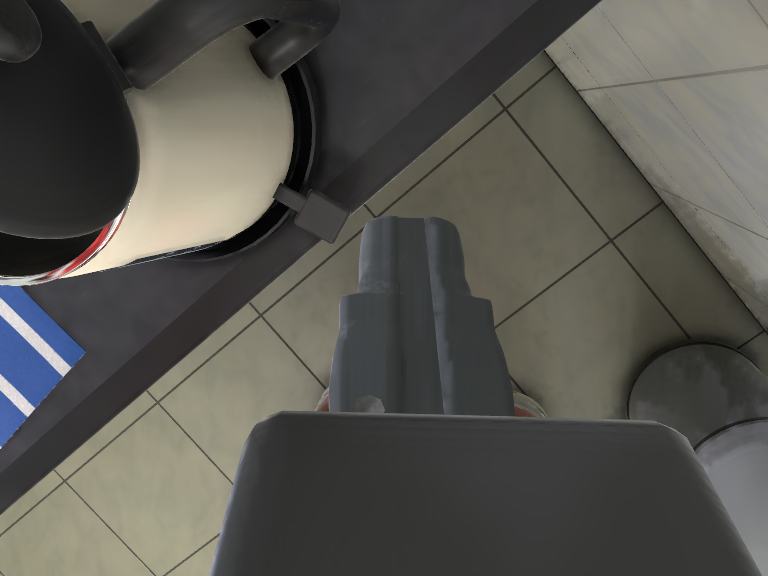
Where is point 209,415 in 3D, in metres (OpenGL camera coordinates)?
(-0.357, -0.261, -1.473)

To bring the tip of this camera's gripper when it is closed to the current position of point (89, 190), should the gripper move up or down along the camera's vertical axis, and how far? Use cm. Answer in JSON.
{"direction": "up", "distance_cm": 2.1}

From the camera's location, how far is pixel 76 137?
0.23 m

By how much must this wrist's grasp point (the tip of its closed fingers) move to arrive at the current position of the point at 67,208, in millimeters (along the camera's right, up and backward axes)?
(-100, 15, -45)

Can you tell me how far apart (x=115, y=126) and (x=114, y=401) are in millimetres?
357

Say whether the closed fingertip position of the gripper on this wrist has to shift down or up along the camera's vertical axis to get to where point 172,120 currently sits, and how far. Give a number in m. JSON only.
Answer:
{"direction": "up", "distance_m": 0.064}

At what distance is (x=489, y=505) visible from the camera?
0.141ft

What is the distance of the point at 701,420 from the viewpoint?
104.2 centimetres

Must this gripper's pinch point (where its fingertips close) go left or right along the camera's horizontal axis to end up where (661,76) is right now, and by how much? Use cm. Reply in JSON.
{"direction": "right", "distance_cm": 24.2}

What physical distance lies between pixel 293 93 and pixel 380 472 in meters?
0.45

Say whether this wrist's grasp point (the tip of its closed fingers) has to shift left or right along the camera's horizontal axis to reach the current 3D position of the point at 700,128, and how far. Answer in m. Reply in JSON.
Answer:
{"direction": "right", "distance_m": 0.282}

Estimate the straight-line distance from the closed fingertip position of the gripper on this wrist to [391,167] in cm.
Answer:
32.3

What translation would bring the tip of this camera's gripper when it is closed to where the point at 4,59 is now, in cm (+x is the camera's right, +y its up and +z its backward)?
(-10.8, 5.3, -2.6)

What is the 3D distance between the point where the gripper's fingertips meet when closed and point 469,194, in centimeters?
114.7

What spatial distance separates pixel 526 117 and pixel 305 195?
847mm

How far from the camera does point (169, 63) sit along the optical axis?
0.934 ft

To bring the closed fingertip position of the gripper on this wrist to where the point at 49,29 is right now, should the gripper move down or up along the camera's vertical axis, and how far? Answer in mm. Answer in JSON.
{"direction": "up", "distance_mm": 76}

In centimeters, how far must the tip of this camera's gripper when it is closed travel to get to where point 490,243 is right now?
116.1

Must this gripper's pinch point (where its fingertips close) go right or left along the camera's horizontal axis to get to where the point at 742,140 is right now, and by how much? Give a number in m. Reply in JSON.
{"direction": "right", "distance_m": 0.274}

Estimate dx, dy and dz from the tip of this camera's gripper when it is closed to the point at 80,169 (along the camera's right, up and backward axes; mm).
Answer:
(-100, 28, -54)
